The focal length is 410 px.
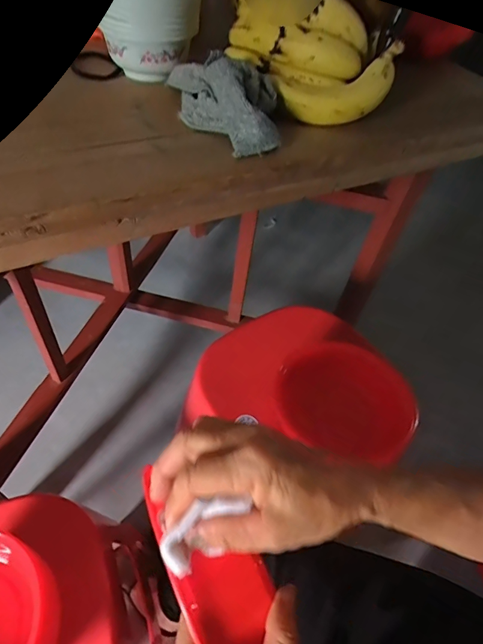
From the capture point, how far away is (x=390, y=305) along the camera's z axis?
136.7cm

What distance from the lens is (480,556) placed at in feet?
0.95

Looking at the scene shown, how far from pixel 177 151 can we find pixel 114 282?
71.4cm

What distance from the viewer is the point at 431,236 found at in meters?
1.04

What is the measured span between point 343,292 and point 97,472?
0.91 m

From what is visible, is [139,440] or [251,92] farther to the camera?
[139,440]

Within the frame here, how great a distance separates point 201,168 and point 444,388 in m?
1.26

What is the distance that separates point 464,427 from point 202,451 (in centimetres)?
134.0

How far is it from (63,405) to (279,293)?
80.0cm

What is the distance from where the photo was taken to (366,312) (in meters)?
1.40

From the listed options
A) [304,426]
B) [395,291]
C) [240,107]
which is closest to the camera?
[240,107]

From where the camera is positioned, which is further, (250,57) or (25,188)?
(250,57)

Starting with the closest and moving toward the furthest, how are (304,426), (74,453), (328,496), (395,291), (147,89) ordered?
1. (328,496)
2. (147,89)
3. (304,426)
4. (74,453)
5. (395,291)

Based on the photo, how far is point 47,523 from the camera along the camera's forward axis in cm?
48.8

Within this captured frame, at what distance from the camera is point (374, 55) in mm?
471

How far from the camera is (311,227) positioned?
1.58 m

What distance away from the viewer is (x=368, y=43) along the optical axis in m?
0.46

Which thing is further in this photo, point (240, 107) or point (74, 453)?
point (74, 453)

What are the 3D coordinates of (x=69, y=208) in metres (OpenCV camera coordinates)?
(-0.131, -0.086, 0.308)

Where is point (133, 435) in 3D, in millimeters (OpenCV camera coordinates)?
(-278, 291, 1033)

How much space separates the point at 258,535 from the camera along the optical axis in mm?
230

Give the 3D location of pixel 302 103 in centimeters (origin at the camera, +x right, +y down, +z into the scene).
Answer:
(6.4, -22.9, 43.1)

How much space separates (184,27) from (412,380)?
4.079ft
